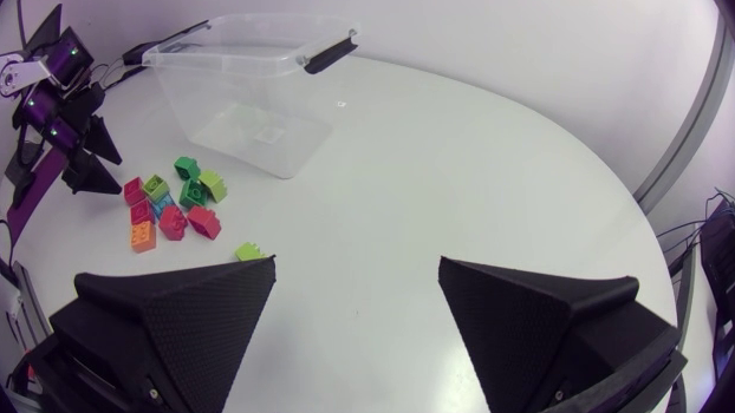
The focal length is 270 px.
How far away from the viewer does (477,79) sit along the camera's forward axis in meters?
0.602

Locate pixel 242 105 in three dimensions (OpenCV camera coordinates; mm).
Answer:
(-137, -111, 259)

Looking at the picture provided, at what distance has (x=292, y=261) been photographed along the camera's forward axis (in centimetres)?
27.7

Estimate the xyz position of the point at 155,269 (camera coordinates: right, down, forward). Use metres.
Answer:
(-0.253, 0.079, 0.242)

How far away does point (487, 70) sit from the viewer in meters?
0.572

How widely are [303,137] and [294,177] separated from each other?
0.059m

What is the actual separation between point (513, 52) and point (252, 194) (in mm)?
651

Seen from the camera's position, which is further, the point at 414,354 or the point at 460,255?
the point at 460,255

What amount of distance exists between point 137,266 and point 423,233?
36.4cm

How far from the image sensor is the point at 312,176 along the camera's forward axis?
356mm

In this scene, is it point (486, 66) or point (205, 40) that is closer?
point (205, 40)

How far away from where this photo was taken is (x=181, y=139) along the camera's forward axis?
384 millimetres

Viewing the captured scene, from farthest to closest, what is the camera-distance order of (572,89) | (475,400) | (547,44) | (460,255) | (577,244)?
(572,89)
(547,44)
(577,244)
(460,255)
(475,400)

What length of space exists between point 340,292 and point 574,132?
2.527 ft

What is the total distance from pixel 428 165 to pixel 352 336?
263 mm

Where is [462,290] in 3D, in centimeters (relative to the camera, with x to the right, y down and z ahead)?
(3.3, 2.9, 8.6)

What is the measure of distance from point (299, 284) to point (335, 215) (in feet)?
0.317

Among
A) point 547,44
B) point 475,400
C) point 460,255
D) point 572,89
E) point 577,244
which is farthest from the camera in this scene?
point 572,89

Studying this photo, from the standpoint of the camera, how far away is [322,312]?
0.247 metres

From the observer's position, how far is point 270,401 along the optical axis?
184 millimetres

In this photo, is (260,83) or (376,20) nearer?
(260,83)

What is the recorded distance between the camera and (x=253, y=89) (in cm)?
23.2

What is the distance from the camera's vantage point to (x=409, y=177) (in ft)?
1.217
